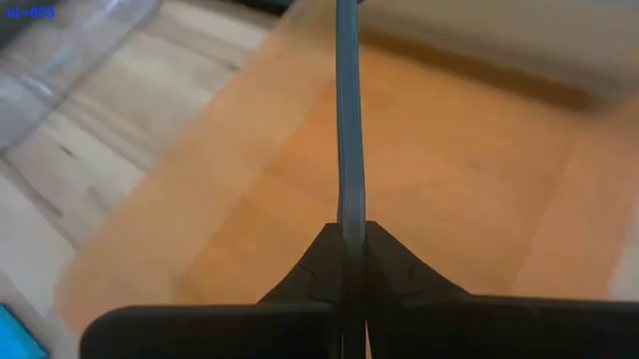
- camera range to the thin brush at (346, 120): 11.6 centimetres
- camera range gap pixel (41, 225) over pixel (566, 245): 7.6 centimetres
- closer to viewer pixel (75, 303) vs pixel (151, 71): pixel (75, 303)
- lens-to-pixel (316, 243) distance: 8.6 centimetres
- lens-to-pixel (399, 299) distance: 6.0 centimetres
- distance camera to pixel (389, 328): 6.7 centimetres
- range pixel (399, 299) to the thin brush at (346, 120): 7.1 centimetres
